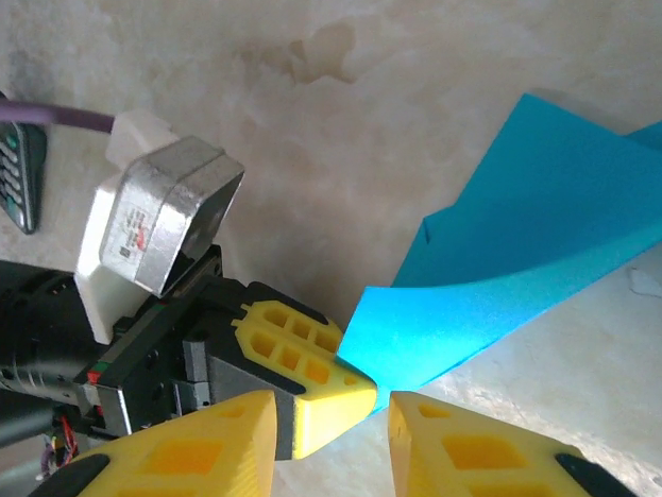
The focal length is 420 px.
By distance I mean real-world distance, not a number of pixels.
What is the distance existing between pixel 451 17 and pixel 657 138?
0.084 m

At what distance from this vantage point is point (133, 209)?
12.1cm

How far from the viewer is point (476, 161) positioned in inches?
6.16

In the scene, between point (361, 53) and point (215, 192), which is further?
point (361, 53)

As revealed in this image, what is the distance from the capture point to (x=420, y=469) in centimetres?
6.5

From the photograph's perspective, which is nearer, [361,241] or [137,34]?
[361,241]

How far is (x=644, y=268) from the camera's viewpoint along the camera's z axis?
0.417 ft

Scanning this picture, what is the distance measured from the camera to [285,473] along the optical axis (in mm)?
229

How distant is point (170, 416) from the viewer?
0.534 ft

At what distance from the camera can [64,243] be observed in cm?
39.7

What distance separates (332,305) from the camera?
20.2cm

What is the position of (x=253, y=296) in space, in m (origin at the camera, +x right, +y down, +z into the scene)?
(-0.034, 0.021, 0.181)

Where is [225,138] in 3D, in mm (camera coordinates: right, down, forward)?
(-61, -64, 243)

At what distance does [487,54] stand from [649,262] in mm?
89

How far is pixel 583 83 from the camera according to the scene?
0.134 m

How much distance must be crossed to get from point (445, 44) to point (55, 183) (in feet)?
1.289

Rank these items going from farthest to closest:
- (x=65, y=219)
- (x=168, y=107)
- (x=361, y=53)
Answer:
(x=65, y=219) → (x=168, y=107) → (x=361, y=53)

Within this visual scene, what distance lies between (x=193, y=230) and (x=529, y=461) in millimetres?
107

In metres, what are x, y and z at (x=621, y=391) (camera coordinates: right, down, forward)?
(0.093, 0.046, 0.132)

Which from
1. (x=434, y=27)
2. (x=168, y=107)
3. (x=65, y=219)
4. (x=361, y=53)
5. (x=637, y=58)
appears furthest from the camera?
(x=65, y=219)

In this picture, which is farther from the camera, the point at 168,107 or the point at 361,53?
the point at 168,107

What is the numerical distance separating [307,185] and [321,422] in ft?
0.360

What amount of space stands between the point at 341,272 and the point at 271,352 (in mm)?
53
